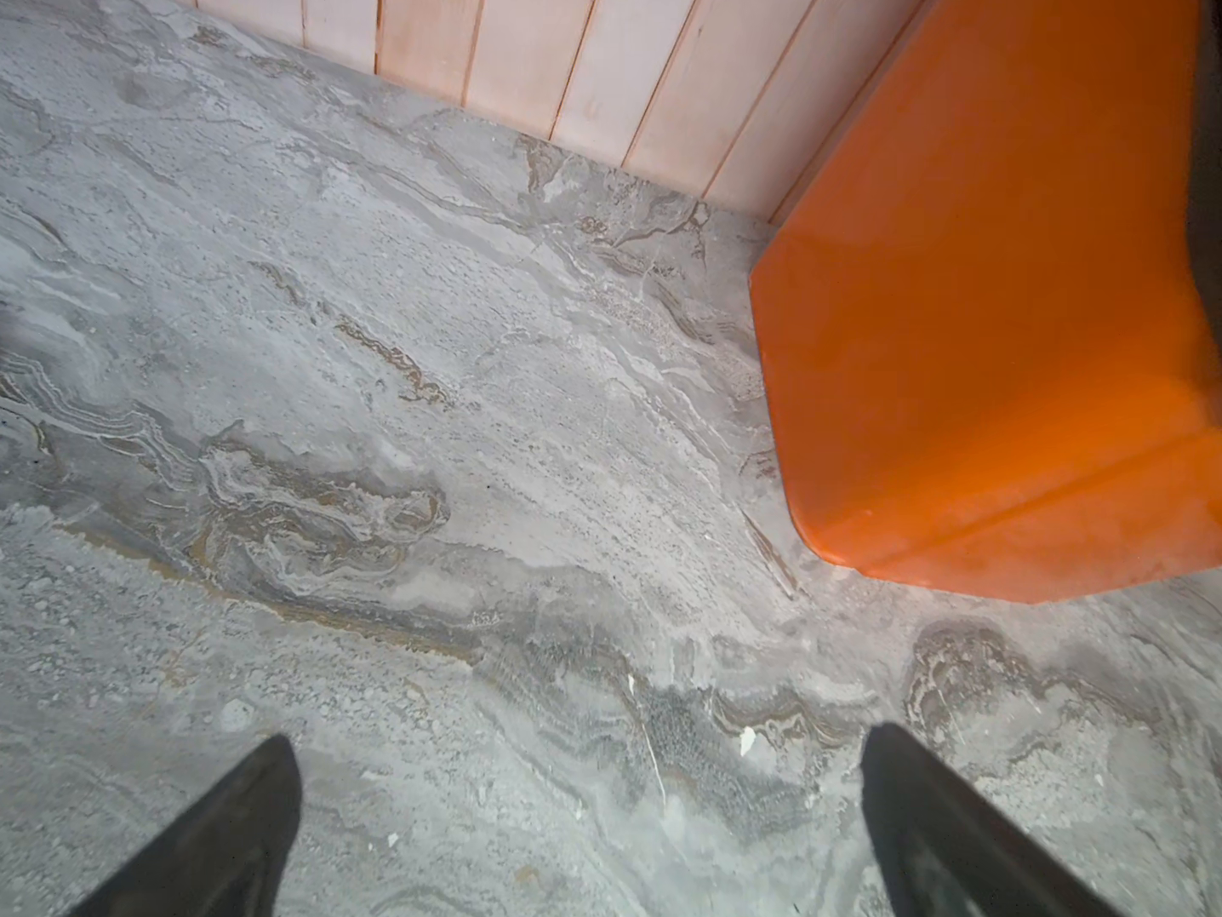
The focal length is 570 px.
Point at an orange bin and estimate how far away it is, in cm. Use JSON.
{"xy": [1019, 442], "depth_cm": 23.1}
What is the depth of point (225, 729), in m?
0.205
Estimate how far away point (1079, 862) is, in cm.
30.2
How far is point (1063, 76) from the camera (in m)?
0.223
